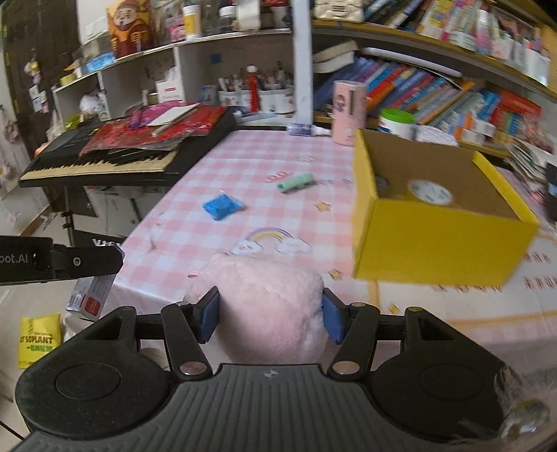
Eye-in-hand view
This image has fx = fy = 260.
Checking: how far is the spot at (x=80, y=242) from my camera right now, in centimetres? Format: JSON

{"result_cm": 104.1}

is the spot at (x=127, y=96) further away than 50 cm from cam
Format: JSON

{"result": true}

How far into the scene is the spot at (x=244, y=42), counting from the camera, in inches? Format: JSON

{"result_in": 32.2}

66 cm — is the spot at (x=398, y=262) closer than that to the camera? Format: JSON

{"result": true}

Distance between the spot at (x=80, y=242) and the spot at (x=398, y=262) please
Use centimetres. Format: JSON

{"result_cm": 132.2}

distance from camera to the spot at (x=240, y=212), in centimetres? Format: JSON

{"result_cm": 42.3}

